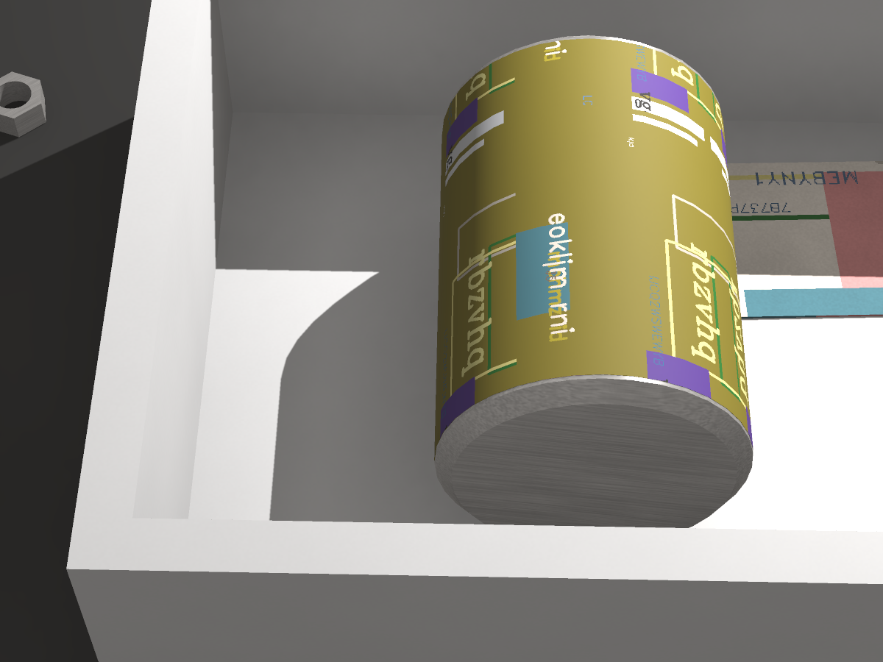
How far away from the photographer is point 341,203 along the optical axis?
1.716ft

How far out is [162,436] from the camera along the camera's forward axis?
422 mm

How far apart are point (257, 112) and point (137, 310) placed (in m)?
0.14

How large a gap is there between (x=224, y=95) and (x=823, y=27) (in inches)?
6.61

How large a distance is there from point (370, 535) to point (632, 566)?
0.177 feet

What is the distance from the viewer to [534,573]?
14.81 inches

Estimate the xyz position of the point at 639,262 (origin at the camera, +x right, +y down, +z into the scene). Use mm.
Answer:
(45, -15, 420)

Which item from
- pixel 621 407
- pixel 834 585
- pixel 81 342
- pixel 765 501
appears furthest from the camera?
pixel 81 342

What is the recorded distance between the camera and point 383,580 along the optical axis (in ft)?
1.24

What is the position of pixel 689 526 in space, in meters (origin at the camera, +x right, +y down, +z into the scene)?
(0.060, 0.047, 0.446)

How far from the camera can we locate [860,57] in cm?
51.9

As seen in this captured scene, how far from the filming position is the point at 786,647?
400mm

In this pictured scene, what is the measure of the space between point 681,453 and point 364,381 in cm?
10.4

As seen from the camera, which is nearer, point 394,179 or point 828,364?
point 828,364

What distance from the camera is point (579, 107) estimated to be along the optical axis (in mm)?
446

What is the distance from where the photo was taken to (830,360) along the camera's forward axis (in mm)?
493
